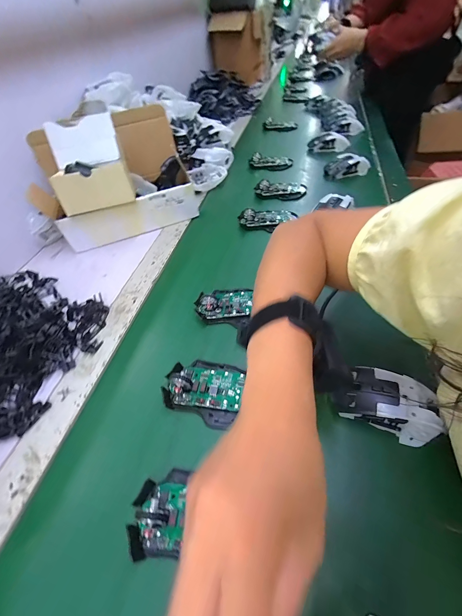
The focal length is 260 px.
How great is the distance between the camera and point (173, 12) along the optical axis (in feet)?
3.588

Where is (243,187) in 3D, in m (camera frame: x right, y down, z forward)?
(0.033, -0.329, 0.726)

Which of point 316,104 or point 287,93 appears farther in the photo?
point 287,93

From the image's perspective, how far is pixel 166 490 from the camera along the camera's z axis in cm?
24.8

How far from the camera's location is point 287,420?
154mm

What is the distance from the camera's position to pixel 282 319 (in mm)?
204

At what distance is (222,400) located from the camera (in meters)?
0.299

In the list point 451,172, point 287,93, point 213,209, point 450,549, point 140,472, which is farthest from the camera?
point 451,172

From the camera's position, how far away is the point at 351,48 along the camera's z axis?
974 mm

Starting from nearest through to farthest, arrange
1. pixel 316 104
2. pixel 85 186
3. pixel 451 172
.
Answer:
pixel 85 186 → pixel 316 104 → pixel 451 172

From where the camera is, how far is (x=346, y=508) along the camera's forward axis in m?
0.256

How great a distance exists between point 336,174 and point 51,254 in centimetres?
65.4

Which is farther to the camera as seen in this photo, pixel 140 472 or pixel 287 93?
pixel 287 93

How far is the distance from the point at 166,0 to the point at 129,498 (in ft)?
5.402

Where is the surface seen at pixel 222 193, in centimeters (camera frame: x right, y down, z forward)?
(-2.5, -31.3, 72.4)

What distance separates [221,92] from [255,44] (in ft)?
1.701

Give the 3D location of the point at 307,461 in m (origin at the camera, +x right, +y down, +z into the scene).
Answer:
(0.040, 0.079, 0.136)

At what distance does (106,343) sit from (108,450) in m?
0.245

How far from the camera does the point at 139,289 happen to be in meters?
0.445

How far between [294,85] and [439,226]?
1.681 meters

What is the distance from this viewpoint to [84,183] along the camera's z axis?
45.1cm

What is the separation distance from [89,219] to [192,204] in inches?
7.94
